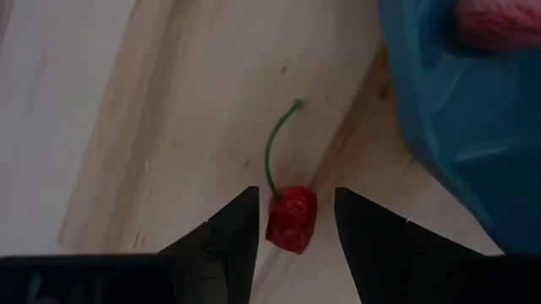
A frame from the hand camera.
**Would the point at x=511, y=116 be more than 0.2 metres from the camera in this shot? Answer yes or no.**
no

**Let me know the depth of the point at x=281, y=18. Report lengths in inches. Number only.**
4.2

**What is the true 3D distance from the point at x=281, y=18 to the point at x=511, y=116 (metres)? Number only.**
0.094

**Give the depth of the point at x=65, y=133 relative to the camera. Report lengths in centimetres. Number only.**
11.9

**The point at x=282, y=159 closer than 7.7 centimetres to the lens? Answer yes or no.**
no

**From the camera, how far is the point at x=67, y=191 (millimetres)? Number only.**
125

